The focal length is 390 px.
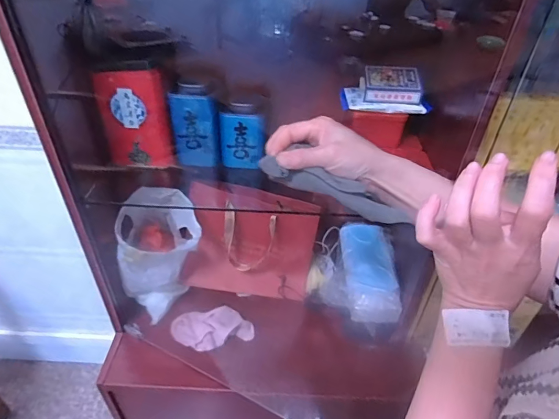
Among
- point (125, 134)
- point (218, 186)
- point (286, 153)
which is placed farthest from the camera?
point (218, 186)

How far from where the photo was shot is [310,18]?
198.8 cm

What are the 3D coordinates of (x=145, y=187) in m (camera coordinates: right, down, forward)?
(-0.269, -0.043, 0.781)

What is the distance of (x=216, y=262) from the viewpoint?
89.1 cm

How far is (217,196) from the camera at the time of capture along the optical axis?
81.2cm

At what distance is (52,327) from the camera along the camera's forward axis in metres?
1.250

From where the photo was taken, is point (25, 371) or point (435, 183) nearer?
point (435, 183)

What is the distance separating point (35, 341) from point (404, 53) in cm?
209.7

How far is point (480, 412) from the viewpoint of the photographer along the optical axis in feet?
0.991

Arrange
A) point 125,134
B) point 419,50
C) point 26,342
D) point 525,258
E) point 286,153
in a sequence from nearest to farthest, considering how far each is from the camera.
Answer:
point 525,258 < point 286,153 < point 125,134 < point 26,342 < point 419,50

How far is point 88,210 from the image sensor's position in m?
0.657

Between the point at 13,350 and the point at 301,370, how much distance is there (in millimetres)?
1004

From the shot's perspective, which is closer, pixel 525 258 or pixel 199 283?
pixel 525 258

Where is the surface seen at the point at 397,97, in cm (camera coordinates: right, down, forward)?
(19.4, -18.5, 64.3)

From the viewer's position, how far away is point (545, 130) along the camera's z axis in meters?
0.676

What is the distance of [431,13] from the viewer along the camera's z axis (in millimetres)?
2225

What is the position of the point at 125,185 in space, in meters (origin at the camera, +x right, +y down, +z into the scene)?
(-0.300, -0.047, 0.762)

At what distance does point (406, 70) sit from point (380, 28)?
1617 millimetres

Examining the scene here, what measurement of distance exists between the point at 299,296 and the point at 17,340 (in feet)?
3.316

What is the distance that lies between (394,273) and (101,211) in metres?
0.567

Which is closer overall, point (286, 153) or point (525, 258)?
point (525, 258)

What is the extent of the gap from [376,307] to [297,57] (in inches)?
58.36

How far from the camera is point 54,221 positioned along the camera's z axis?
94.9 centimetres
